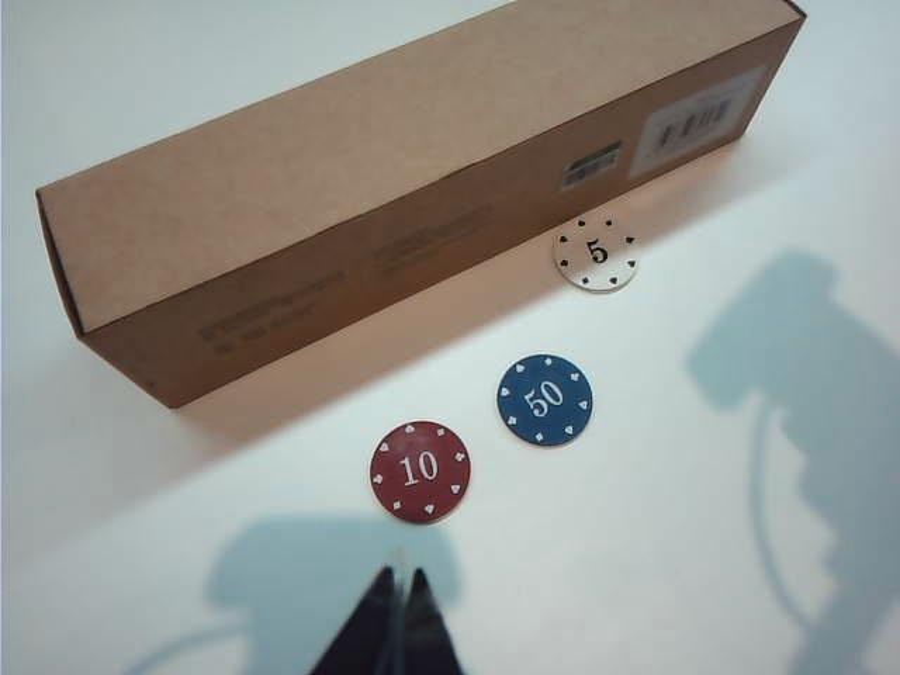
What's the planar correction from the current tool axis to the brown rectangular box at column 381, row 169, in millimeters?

Shift 21 millimeters to the left and 23 millimeters up.

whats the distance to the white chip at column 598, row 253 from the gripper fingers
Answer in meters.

Around 0.218 meters to the white chip at column 598, row 253.

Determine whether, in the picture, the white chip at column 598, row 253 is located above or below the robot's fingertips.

In the picture, the white chip at column 598, row 253 is above the robot's fingertips.

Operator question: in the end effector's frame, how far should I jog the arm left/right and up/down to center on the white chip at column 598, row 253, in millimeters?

The sideways and vertical offset from the gripper's axis to the white chip at column 598, row 253 is 68 millimeters to the right and 26 millimeters down.

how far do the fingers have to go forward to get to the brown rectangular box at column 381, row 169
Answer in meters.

0.160 meters from the fingertips.

